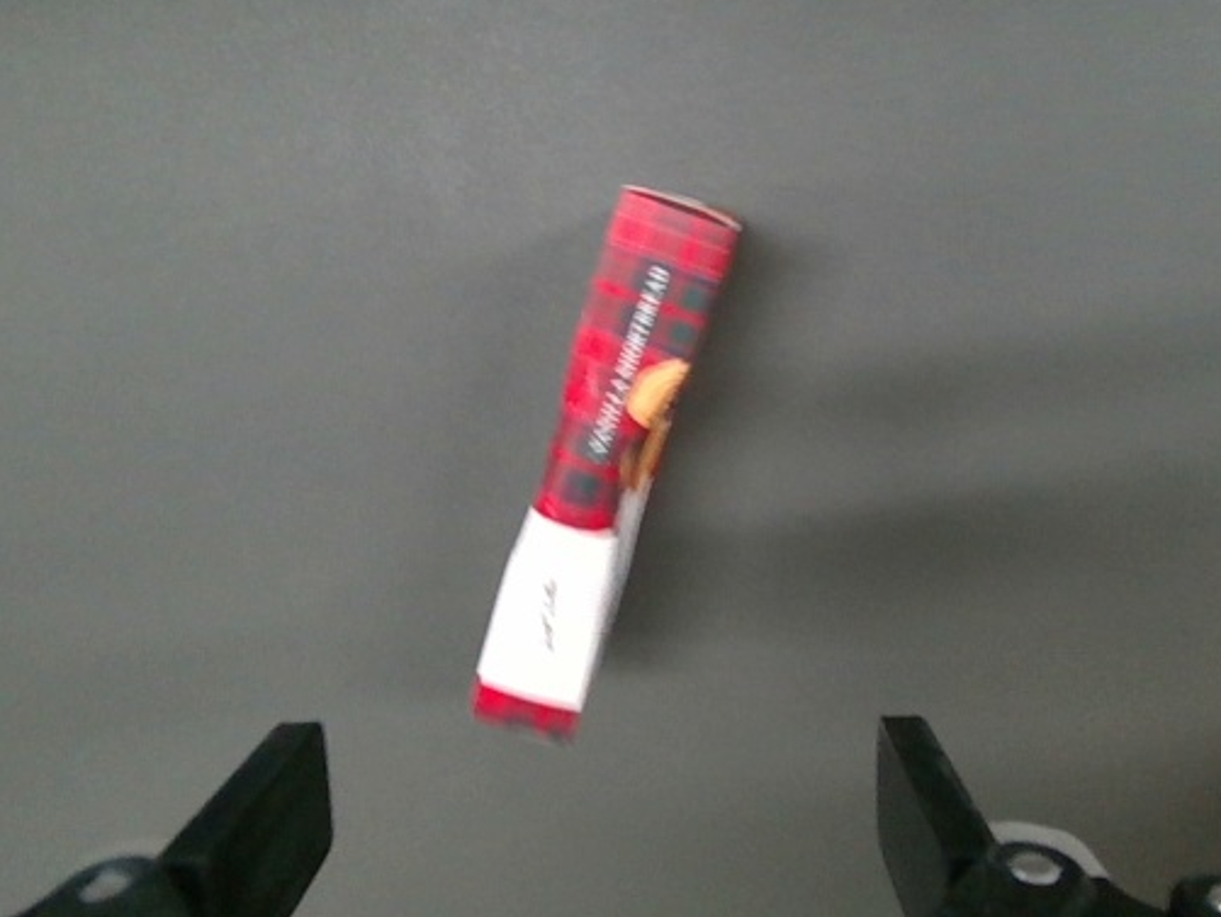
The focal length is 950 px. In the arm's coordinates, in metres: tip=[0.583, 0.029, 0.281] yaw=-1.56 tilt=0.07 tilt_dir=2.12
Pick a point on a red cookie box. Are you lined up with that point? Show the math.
Red cookie box: at (626, 412)
Where the gripper would land: (671, 417)
Offset right in the picture: about -0.011 m
Offset up in the picture: about 0.022 m
Picture right, in the arm's axes = (cos(yaw), sin(yaw)) = (cos(-1.56), sin(-1.56)) = (0.011, -1.000)
Picture up, in the arm's axes = (-sin(yaw), cos(yaw)) = (1.000, 0.011)
Move = offset right * picture right + offset up * picture up = -0.011 * (0.011, -1.000) + 0.022 * (1.000, 0.011) = (0.022, 0.011) m
Goal = tip + move = (0.583, 0.029) + (0.022, 0.011) = (0.605, 0.040) m
Distance to move = sqrt(0.022^2 + 0.011^2) = 0.025 m
Lined up (within 0.02 m)? 0.025 >= 0.02, so no
